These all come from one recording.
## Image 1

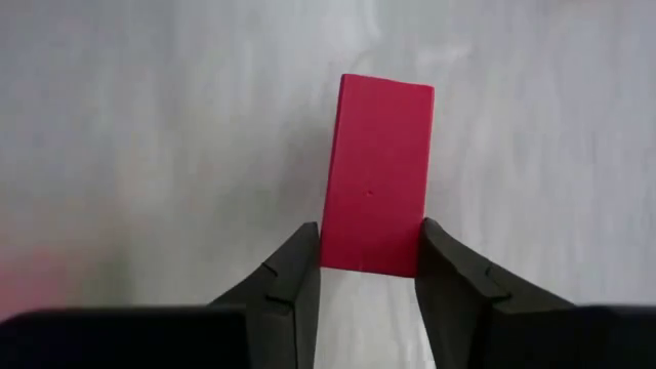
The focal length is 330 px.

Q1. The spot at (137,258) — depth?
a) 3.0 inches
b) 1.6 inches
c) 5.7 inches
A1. c) 5.7 inches

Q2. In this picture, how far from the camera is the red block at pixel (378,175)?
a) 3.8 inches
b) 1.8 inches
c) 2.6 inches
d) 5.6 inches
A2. a) 3.8 inches

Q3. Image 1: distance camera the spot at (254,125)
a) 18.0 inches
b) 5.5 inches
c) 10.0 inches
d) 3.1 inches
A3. b) 5.5 inches

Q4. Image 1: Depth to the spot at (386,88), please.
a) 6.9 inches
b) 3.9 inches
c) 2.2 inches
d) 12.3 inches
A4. b) 3.9 inches

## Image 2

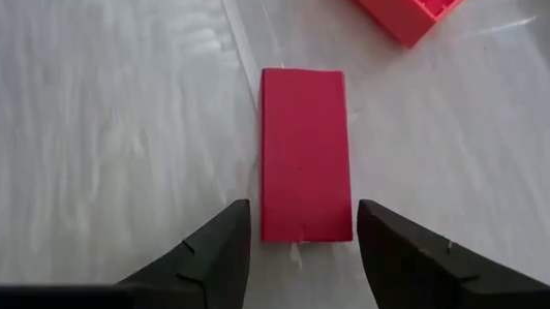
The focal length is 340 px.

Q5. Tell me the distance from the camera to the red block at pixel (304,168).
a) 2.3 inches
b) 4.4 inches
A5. b) 4.4 inches

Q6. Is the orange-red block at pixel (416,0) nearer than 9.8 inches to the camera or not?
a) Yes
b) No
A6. a) Yes

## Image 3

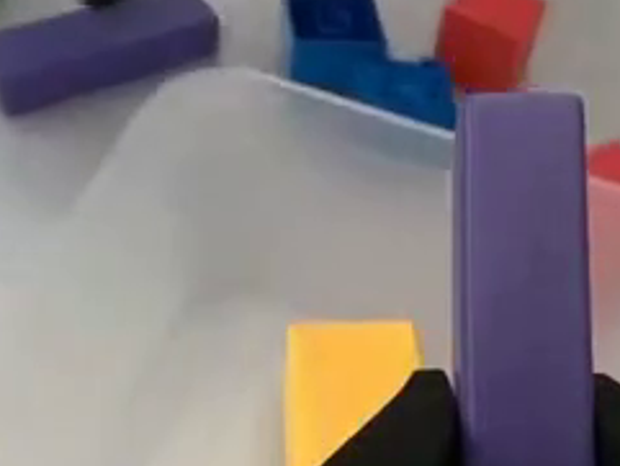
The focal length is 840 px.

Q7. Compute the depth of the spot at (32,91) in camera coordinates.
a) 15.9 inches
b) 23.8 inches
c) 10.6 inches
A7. c) 10.6 inches

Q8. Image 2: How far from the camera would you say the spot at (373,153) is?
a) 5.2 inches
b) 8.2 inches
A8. a) 5.2 inches

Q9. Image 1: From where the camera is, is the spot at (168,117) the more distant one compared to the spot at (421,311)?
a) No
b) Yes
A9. b) Yes

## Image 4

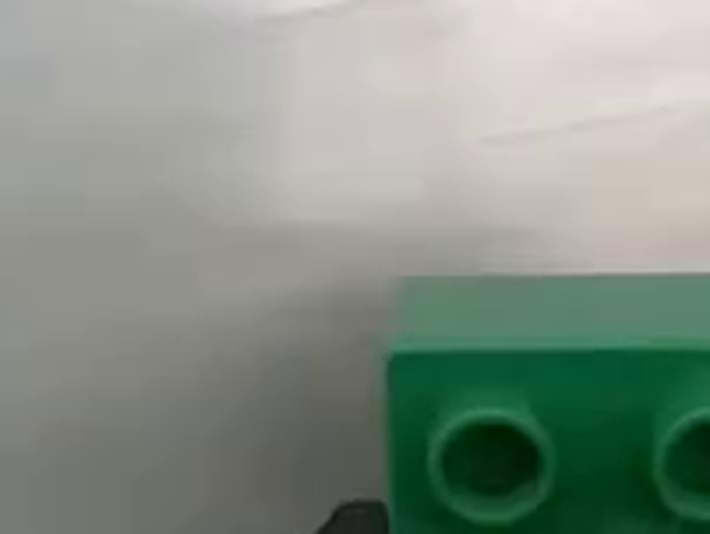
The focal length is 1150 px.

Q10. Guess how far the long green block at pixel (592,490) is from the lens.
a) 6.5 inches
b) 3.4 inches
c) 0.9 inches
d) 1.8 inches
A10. b) 3.4 inches

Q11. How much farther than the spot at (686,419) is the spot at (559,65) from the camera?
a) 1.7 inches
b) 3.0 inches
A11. a) 1.7 inches

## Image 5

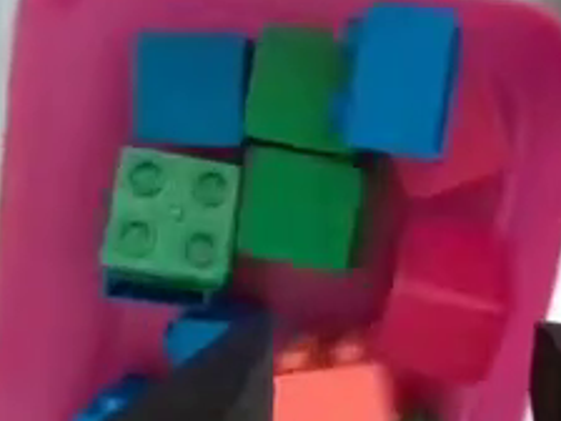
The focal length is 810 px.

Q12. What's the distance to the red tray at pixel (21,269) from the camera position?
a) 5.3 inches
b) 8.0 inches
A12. b) 8.0 inches

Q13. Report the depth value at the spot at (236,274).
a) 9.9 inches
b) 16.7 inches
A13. a) 9.9 inches

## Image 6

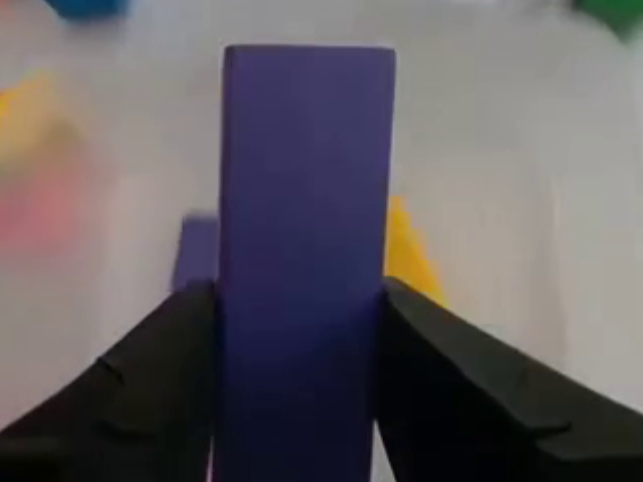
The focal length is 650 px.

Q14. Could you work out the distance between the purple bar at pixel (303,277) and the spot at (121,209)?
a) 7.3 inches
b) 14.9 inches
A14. a) 7.3 inches

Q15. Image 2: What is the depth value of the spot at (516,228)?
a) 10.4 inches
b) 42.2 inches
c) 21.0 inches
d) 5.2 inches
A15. d) 5.2 inches

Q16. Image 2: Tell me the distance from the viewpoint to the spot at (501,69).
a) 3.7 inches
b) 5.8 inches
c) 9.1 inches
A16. b) 5.8 inches

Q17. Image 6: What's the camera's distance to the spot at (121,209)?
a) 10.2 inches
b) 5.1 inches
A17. a) 10.2 inches

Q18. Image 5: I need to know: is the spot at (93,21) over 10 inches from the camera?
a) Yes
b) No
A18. b) No

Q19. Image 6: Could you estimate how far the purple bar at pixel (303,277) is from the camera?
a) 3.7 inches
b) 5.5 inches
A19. a) 3.7 inches

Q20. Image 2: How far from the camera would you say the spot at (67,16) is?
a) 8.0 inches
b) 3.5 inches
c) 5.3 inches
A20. c) 5.3 inches

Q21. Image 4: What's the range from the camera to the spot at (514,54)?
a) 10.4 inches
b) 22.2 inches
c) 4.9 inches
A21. c) 4.9 inches

